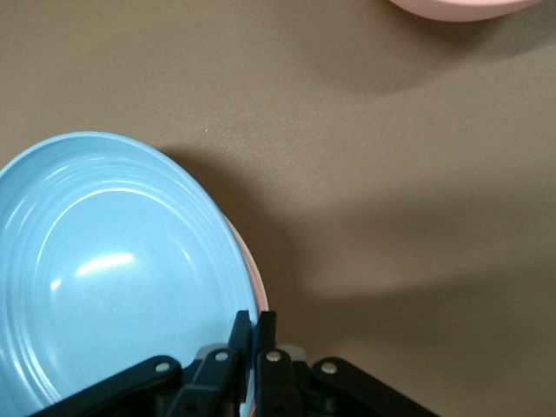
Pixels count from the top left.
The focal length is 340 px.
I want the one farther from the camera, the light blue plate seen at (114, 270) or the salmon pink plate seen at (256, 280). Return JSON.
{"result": "light blue plate"}
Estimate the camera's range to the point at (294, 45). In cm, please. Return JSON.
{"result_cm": 20.4}
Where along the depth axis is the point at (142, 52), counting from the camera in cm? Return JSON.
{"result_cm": 22.0}
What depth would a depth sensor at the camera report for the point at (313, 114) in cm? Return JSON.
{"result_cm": 20.4}
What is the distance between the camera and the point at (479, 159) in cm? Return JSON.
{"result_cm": 19.0}
